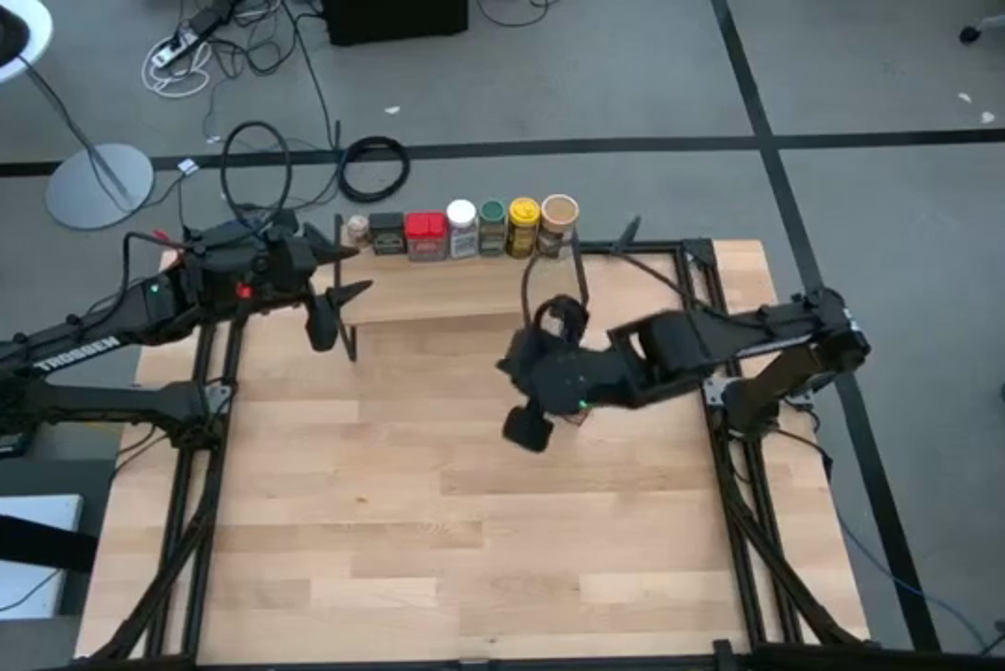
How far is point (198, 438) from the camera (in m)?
0.947
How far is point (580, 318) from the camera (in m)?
0.712
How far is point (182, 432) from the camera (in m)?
0.918
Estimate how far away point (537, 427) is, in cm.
67.2
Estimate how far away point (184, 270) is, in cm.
69.1
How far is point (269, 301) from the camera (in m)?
0.735
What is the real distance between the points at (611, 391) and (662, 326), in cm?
7.9
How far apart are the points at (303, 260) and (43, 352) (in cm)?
30.5
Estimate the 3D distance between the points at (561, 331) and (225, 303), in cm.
40.3
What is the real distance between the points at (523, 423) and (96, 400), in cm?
58.5
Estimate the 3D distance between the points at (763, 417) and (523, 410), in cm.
44.3
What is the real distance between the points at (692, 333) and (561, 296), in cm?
18.0
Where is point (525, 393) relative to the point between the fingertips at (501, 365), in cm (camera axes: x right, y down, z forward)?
2.4, 3.0, -6.9
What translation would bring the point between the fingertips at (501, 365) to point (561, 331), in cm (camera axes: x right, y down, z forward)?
6.8, -4.3, -5.1
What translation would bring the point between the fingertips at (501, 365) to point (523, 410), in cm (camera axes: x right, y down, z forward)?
1.8, 4.5, -10.2
